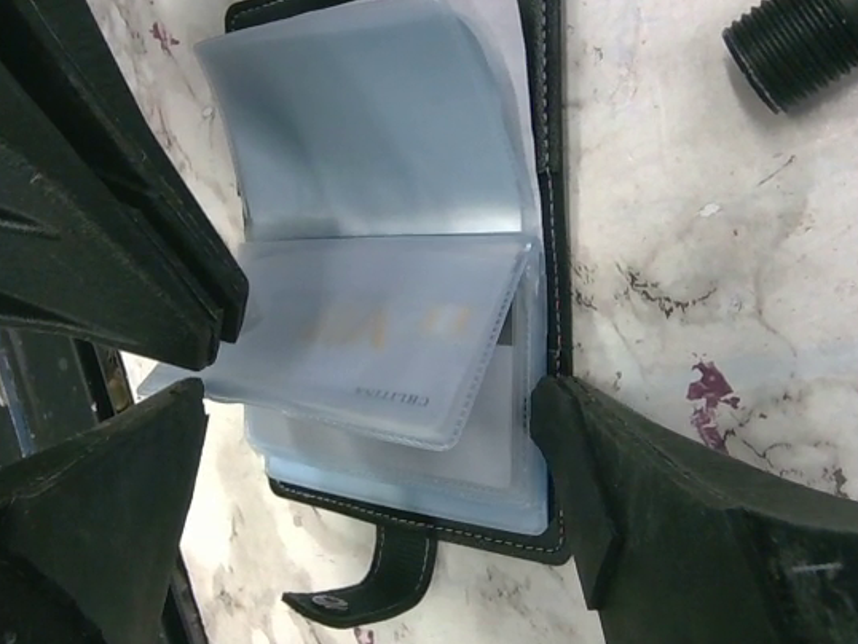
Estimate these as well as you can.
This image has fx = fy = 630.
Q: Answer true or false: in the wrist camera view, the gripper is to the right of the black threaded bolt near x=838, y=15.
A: false
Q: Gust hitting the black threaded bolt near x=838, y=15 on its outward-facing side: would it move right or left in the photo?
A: left
